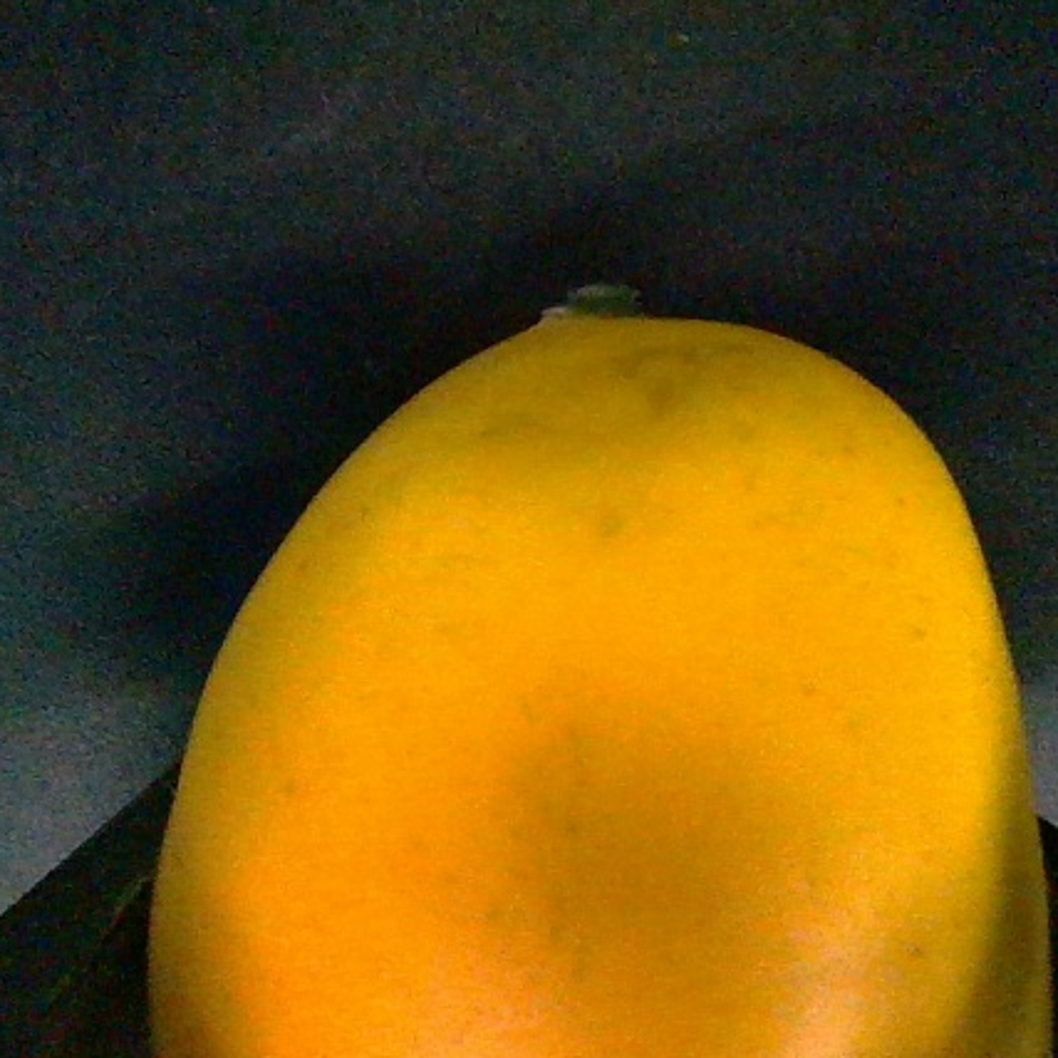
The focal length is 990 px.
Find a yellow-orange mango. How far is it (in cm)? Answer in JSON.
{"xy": [615, 729], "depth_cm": 6.2}
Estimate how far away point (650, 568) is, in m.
0.06
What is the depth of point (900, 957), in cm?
6.0
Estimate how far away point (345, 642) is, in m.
0.07
